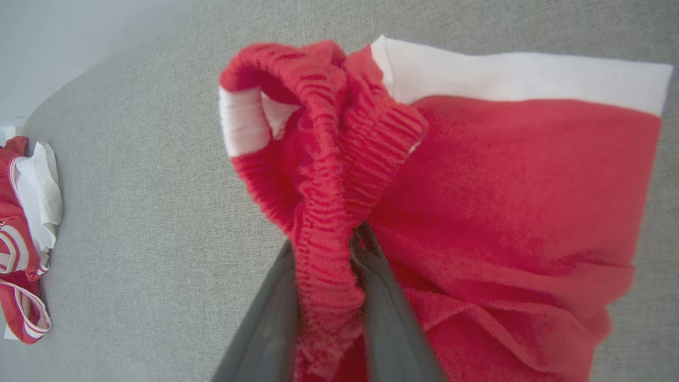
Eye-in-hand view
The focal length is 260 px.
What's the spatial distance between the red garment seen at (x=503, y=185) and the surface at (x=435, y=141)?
That's roughly 3.7 cm.
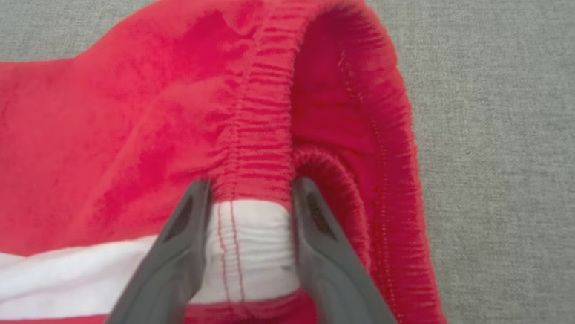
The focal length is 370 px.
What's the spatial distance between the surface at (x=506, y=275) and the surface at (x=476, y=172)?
That's roughly 3.6 cm.
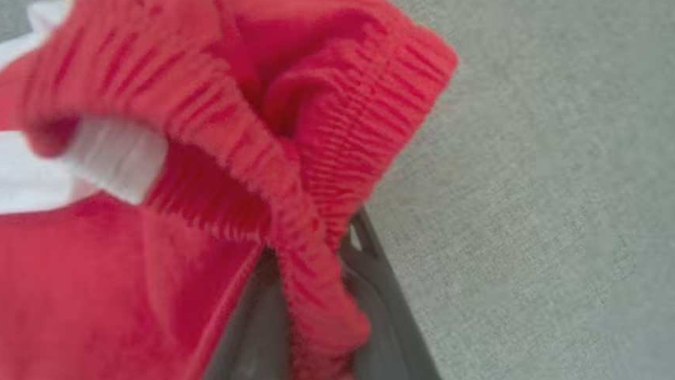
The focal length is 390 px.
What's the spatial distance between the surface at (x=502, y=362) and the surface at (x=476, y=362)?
That's roughly 1.4 cm.
